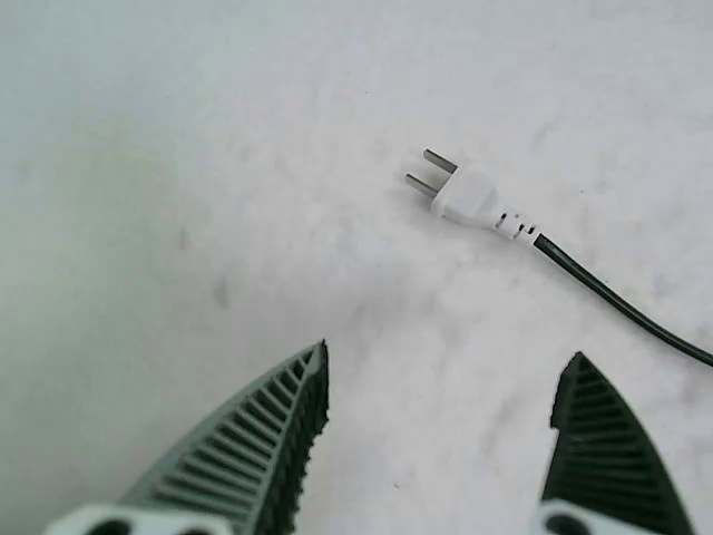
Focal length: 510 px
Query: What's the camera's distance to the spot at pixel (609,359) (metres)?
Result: 0.160 m.
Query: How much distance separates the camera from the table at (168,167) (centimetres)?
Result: 17.9 cm.
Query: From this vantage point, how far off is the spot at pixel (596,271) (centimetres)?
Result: 16.7 cm.
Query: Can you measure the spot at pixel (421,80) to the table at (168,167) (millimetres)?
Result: 96 mm.
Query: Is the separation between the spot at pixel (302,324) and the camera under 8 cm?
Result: No.
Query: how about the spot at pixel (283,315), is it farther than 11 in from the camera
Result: No.
